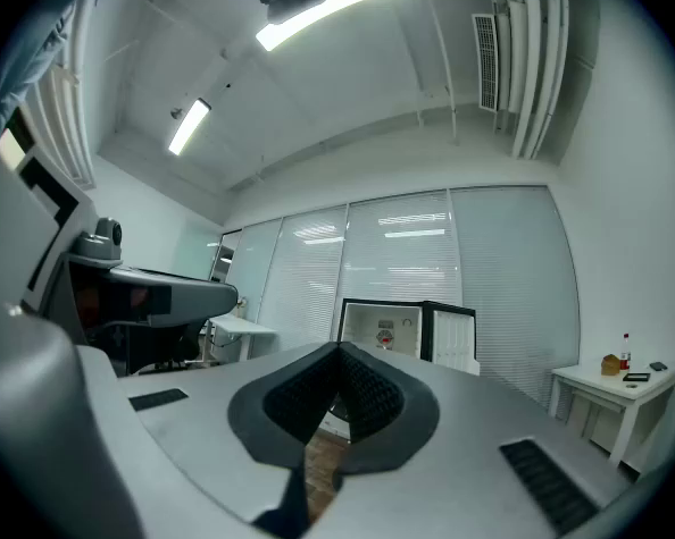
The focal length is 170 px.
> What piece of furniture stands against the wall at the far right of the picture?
A white table.
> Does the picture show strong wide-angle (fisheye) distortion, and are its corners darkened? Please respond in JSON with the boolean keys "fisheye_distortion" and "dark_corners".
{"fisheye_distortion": true, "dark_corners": true}
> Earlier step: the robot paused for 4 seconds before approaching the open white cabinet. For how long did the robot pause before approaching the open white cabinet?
4 seconds.
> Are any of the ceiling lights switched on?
Yes, they are on.
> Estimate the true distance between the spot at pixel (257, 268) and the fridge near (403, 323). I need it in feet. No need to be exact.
approx. 7 feet
